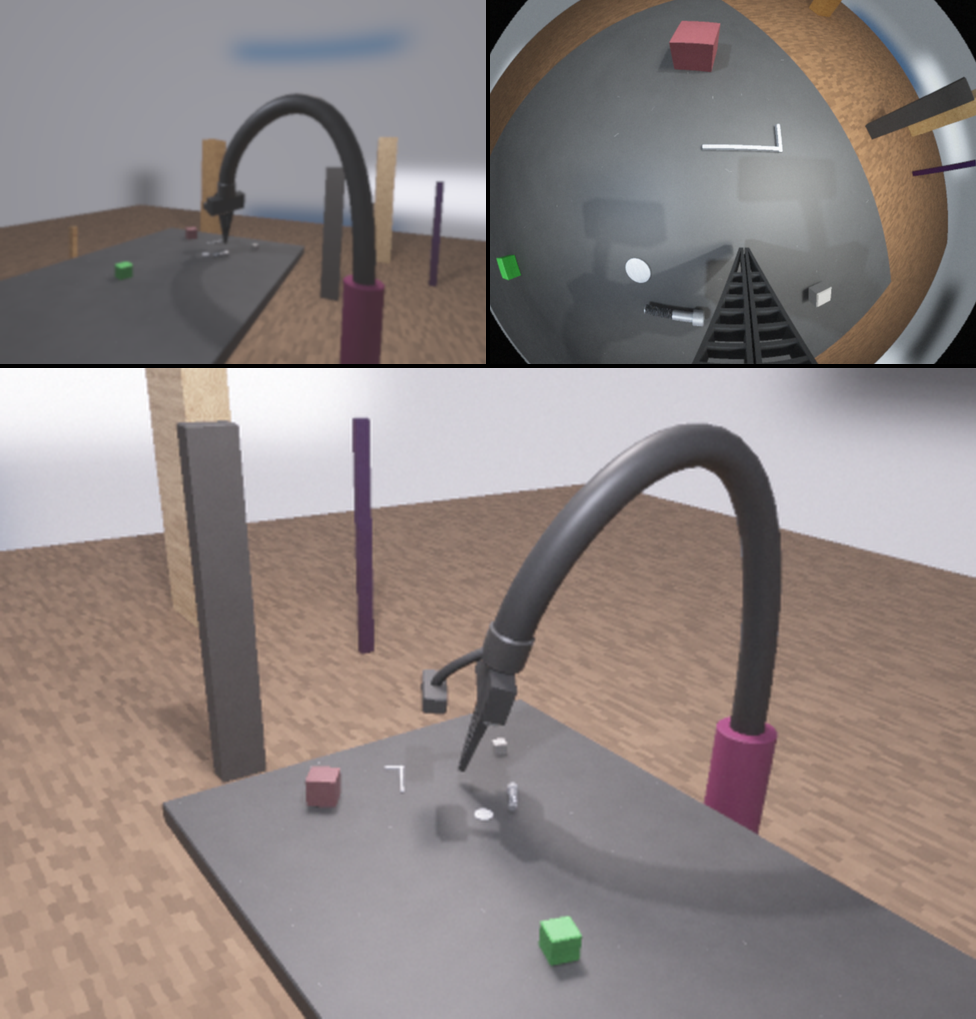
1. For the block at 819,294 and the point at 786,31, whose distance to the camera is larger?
point at 786,31
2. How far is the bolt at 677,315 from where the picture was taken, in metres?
0.105
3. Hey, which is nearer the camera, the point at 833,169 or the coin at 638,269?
coin at 638,269
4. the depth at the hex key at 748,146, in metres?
0.133
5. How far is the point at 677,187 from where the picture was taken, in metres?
0.126
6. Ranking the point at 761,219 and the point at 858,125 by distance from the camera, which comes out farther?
point at 858,125
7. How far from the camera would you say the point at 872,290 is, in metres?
0.149
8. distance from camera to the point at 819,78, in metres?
1.072
